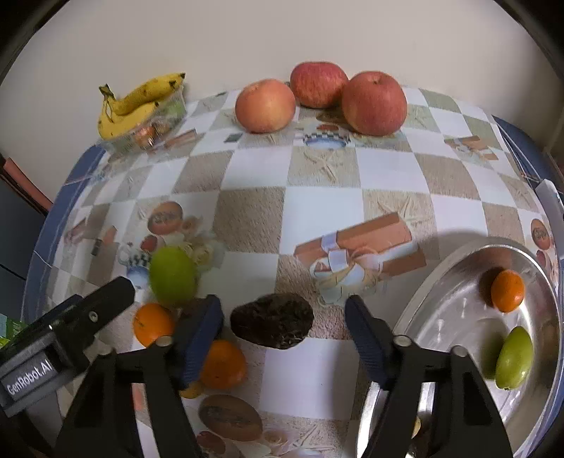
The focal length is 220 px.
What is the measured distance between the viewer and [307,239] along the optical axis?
0.169 metres

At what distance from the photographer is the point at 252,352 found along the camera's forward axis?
0.468 ft

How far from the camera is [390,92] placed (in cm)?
16.1

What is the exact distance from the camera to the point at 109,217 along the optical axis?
0.238m

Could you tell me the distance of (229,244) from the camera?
0.182 metres

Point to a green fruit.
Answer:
(514, 358)

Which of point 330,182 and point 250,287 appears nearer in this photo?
point 250,287

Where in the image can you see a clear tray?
(155,130)

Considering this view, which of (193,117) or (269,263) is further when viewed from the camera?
(193,117)

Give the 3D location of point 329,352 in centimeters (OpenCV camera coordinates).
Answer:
(3.4, 7.6, 13.4)

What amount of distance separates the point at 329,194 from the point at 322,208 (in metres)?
0.015

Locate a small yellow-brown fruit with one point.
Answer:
(191, 390)

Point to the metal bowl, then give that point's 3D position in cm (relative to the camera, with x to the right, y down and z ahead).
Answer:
(441, 282), at (10.5, 2.7, 11.2)

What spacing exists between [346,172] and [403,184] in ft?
0.179

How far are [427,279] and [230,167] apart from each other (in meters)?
0.206

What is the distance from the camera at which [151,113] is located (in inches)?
9.83

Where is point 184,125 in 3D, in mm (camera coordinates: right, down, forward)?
(-162, -196, 302)

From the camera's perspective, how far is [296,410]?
0.118 meters

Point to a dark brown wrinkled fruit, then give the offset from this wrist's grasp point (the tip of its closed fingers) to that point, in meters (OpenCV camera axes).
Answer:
(272,320), offset (-0.006, 0.009, -0.008)

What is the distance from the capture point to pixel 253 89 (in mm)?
199

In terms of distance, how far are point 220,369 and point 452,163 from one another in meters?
0.284

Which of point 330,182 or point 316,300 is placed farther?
point 330,182
